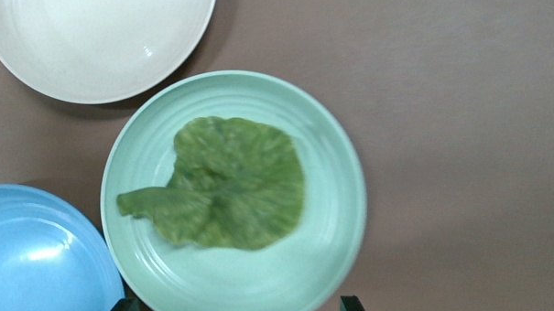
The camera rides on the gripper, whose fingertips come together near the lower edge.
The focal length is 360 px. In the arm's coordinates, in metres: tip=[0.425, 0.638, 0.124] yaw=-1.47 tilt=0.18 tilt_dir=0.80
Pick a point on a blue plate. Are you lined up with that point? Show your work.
Blue plate: at (44, 279)
Going straight down, the gripper lands at: (264, 253)
Offset right in the picture ≈ -0.189 m
Offset up in the picture ≈ -0.026 m
Picture right, in the arm's axes = (cos(yaw), sin(yaw)) = (cos(-1.47), sin(-1.47)) = (0.101, -0.995)
Picture up, in the arm's axes = (-sin(yaw), cos(yaw)) = (0.995, 0.101)
Move = offset right * picture right + offset up * picture up = -0.189 * (0.101, -0.995) + (-0.026) * (0.995, 0.101) = (-0.045, 0.185) m
Target = tip + move = (0.425, 0.638) + (-0.045, 0.185) = (0.380, 0.823) m
Length of the move = sqrt((-0.045)^2 + 0.185^2) = 0.190 m
Lined up (within 0.02 m)? 0.190 >= 0.02, so no
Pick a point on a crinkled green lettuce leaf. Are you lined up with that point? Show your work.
Crinkled green lettuce leaf: at (233, 194)
Going straight down, the gripper lands at: (264, 253)
Offset right in the picture ≈ -0.023 m
Offset up in the picture ≈ 0.045 m
Picture right, in the arm's axes = (cos(yaw), sin(yaw)) = (cos(-1.47), sin(-1.47)) = (0.101, -0.995)
Picture up, in the arm's axes = (-sin(yaw), cos(yaw)) = (0.995, 0.101)
Move = offset right * picture right + offset up * picture up = -0.023 * (0.101, -0.995) + 0.045 * (0.995, 0.101) = (0.042, 0.027) m
Target = tip + move = (0.425, 0.638) + (0.042, 0.027) = (0.467, 0.665) m
Length of the move = sqrt(0.042^2 + 0.027^2) = 0.050 m
Lined up (within 0.02 m)? 0.050 >= 0.02, so no
